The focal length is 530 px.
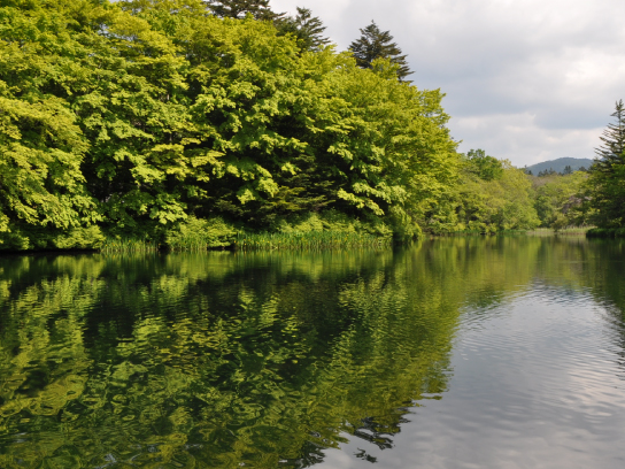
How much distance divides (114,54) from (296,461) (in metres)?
33.8

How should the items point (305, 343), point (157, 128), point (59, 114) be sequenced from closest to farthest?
point (305, 343), point (59, 114), point (157, 128)

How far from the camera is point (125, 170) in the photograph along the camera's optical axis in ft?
123

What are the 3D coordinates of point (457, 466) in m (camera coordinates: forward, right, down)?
(5.44, 1.49, 2.36)

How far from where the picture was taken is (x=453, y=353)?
9.66 m

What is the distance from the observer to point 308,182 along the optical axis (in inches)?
1640

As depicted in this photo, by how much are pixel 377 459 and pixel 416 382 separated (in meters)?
2.63

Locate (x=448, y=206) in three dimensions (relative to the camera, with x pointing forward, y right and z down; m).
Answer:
(64.47, 16.70, -3.45)

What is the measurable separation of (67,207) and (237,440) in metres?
28.5

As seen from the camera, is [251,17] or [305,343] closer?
[305,343]

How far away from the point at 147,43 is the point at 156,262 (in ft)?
50.6

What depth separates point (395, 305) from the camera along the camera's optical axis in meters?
14.7

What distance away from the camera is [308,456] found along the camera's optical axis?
18.8 ft

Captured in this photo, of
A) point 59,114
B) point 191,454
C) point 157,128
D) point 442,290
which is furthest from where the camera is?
point 157,128

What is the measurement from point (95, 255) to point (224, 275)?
14021 millimetres

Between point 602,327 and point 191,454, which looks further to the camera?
point 602,327

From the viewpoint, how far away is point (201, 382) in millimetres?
8136

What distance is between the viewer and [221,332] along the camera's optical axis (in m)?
11.3

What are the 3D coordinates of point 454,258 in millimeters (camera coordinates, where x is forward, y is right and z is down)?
(32543, 8768, 1449)

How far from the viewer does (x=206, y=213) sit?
40087 mm

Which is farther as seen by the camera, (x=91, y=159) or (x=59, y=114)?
(x=91, y=159)

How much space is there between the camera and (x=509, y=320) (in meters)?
12.6

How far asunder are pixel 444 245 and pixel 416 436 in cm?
4438
